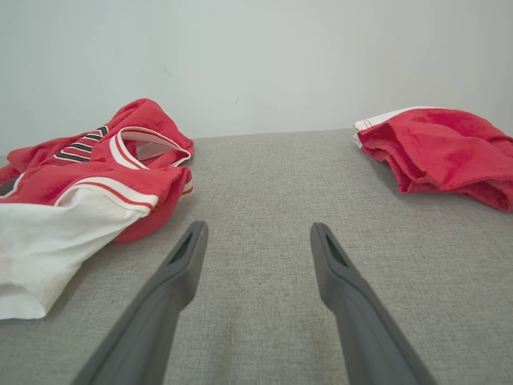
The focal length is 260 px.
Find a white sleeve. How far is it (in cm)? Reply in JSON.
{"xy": [29, 241], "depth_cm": 16.6}
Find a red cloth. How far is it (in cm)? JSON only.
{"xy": [449, 154], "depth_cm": 22.7}
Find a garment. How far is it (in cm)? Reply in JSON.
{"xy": [88, 189], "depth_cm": 17.7}
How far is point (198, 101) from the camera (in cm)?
65.0
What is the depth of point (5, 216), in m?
0.159
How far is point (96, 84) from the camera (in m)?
0.629
